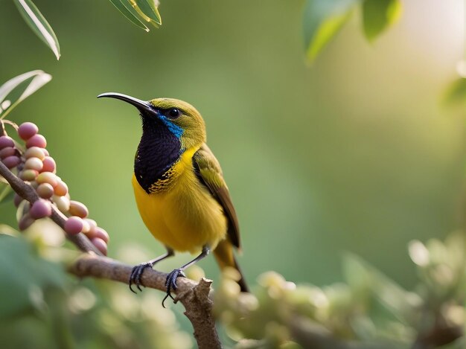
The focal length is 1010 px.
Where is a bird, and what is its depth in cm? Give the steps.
Pixel: (181, 189)
Edges: (155, 98), (240, 290)
Size in pixels = sqrt((240 - 155)^2 + (290 - 98)^2) = 210 px
True size ≈ 10.3 cm
Depth = focal length * true size / size in pixels = 1010 * 10.3 / 210 = 49.5 cm
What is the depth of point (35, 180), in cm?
41.3
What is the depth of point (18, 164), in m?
0.421
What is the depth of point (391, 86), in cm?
68.2
